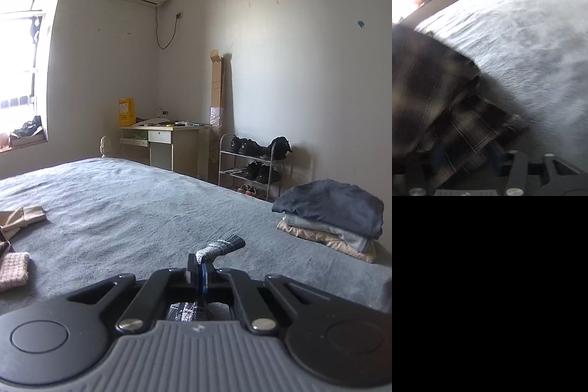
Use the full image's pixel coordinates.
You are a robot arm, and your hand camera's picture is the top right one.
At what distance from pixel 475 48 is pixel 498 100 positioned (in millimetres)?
191

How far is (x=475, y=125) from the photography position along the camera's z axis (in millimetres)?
171

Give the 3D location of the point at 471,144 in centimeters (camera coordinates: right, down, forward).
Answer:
(-1.7, 4.2, 14.6)

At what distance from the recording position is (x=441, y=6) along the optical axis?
72.09 inches

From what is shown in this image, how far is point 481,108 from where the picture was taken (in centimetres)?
19.0

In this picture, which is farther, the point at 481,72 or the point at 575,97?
the point at 481,72

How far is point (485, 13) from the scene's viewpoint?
0.53m

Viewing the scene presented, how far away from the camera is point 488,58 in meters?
0.28

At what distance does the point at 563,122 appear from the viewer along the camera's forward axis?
14.1 cm

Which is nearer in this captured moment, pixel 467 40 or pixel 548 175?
pixel 548 175

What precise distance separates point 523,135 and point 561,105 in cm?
4.9

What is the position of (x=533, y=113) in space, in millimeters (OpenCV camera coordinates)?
(44, 15, 163)

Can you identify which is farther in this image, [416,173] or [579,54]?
[579,54]

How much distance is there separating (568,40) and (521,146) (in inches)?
7.38

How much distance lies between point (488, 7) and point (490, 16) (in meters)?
0.15

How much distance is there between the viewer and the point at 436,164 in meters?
0.08

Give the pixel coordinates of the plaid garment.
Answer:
(392,92)

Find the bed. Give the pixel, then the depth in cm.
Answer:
(562, 57), 20.8 cm

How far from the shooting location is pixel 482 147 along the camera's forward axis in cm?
14.1
